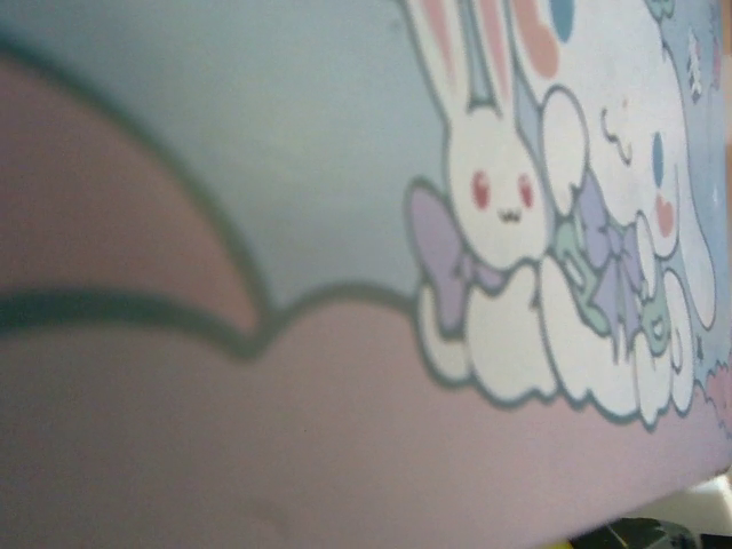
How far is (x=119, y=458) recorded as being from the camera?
0.028m

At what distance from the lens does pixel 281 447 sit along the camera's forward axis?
3.3cm

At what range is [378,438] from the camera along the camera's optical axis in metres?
0.039

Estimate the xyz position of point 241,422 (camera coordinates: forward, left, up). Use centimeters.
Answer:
(3.2, 0.9, -1.1)

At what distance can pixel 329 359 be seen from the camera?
0.124ft

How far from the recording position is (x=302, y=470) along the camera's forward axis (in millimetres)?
34

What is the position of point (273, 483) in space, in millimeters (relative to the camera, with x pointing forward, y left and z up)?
(32, 7, -15)

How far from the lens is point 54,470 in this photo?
0.026 metres

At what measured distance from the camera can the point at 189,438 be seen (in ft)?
0.099

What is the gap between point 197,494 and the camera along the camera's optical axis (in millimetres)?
30

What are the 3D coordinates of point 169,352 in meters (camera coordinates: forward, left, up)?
(0.031, 0.014, -0.006)

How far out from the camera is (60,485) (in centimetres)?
2.6
